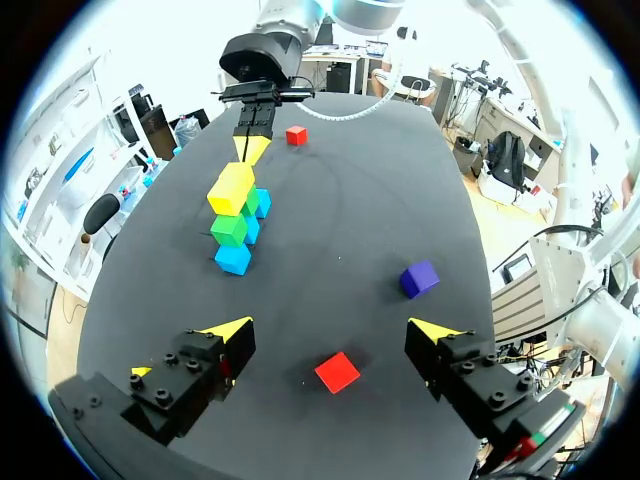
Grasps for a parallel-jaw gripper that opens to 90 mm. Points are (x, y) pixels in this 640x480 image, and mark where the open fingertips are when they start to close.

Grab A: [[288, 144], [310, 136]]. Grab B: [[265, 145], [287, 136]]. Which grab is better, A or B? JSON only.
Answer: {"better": "A", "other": "slips"}

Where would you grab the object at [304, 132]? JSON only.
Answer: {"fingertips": [[282, 140], [312, 137]]}

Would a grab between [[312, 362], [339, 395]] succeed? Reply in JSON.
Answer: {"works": true}

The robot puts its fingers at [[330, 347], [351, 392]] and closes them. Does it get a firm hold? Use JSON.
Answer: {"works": true}

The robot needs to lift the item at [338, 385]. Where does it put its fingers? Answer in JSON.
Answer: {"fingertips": [[314, 386], [357, 357]]}

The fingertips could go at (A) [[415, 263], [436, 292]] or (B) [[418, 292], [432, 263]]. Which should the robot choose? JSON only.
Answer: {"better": "A", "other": "finger_hits_object"}

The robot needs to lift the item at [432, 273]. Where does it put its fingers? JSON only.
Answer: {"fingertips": [[389, 291], [436, 269]]}

